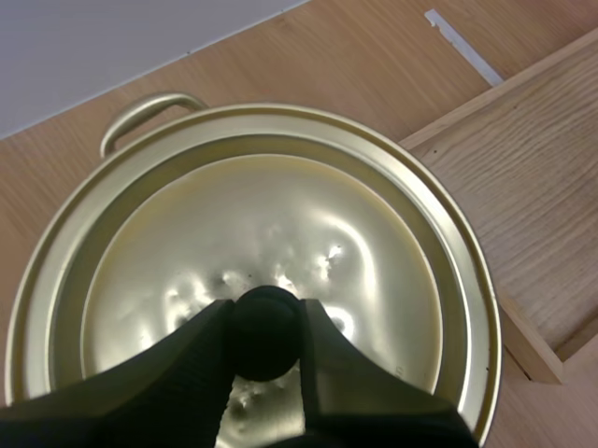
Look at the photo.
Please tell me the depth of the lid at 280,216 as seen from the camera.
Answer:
I'd estimate 14.9 cm.
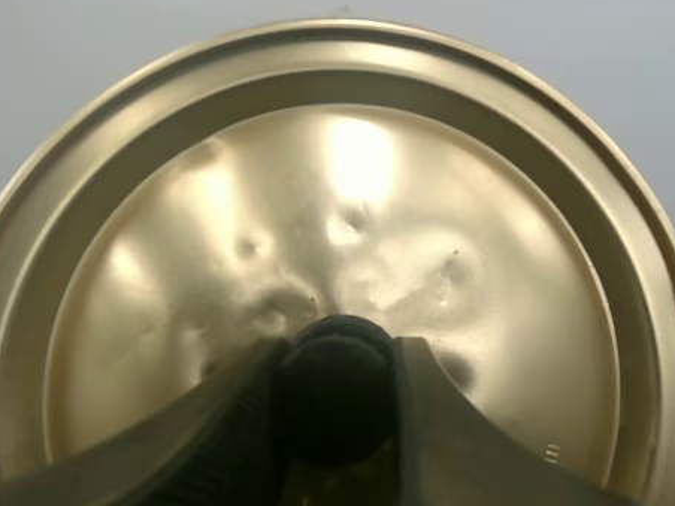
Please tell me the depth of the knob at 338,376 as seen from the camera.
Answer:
I'd estimate 11.8 cm.
